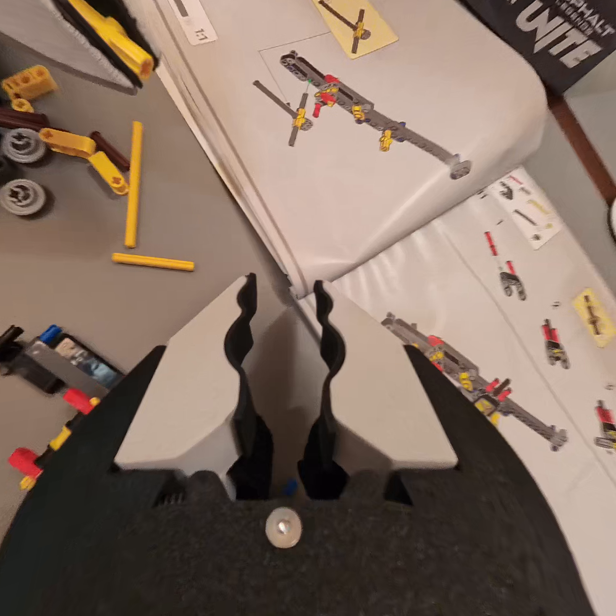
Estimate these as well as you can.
How far is the spot at (90, 55) from where the picture was taken? Answer: about 0.084 m
How much more remote from the camera is the spot at (403, 349) than the spot at (351, 542)? Answer: about 0.046 m
Relative to the camera, is the spot at (190, 58) nearer than the spot at (301, 556)? Yes or no? Answer: no
Need depth of the spot at (3, 51) from the camera. Answer: about 0.157 m
Is the camera more than 0.08 m away from the spot at (227, 133)? Yes or no? Answer: yes
